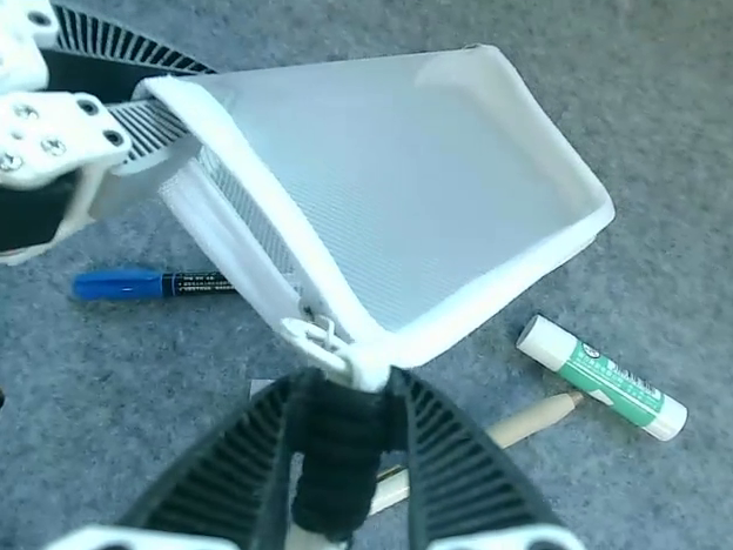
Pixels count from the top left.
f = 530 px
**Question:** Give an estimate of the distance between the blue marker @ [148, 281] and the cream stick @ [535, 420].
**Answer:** ~19 centimeters

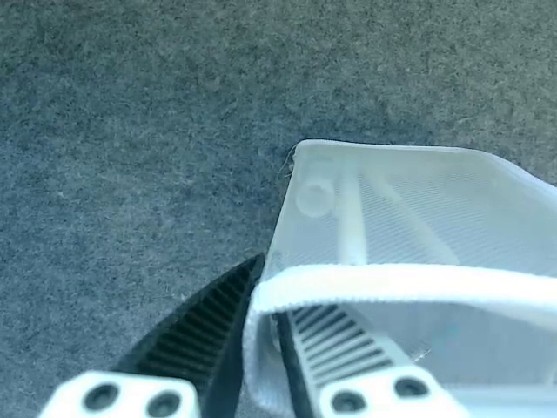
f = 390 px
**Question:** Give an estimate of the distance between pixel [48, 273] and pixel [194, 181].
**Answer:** ~11 centimeters

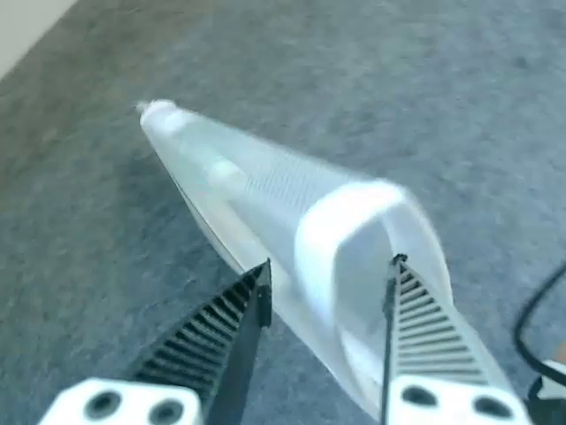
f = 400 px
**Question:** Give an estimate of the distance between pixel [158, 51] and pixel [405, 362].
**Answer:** ~36 centimeters

